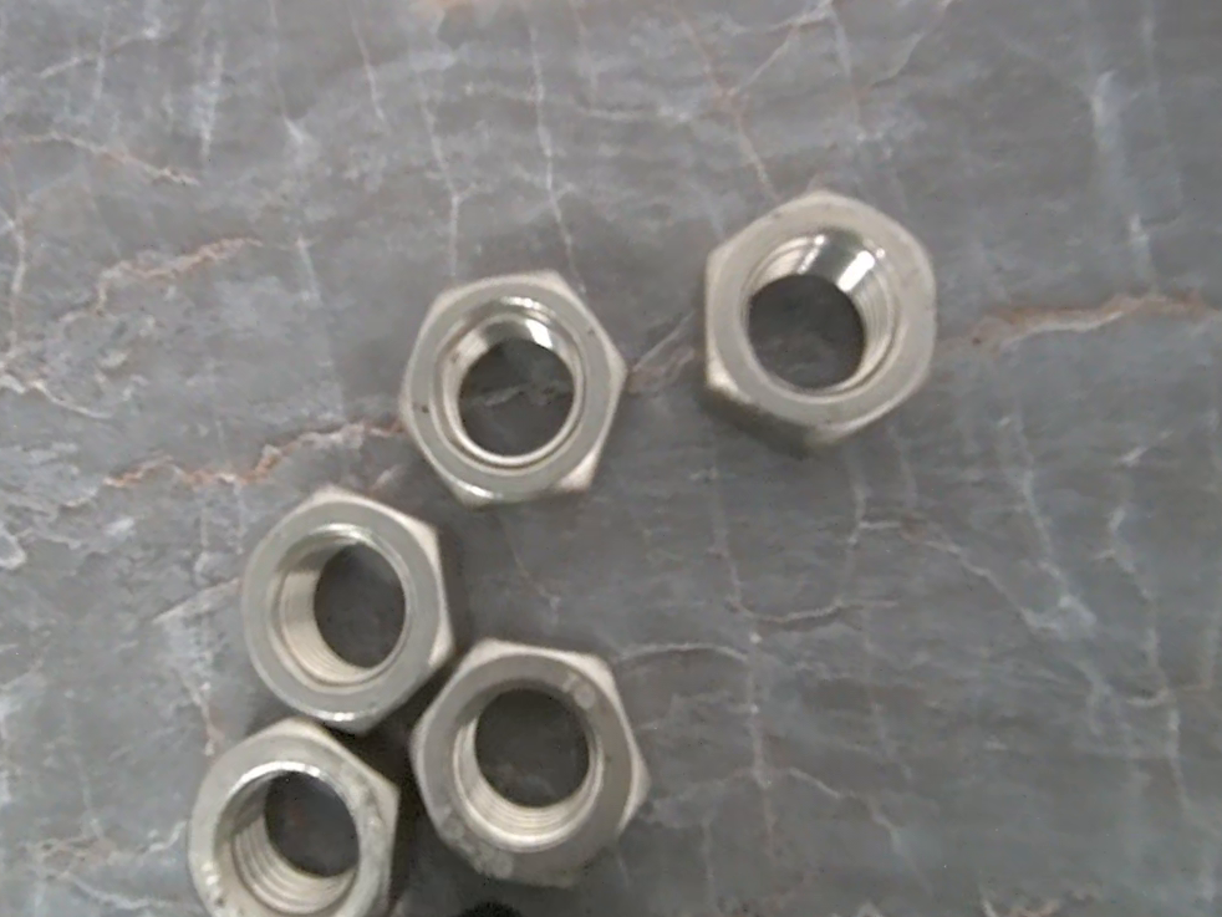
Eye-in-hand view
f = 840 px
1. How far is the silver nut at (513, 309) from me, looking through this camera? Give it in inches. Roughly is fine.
4
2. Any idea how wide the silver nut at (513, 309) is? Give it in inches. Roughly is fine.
1
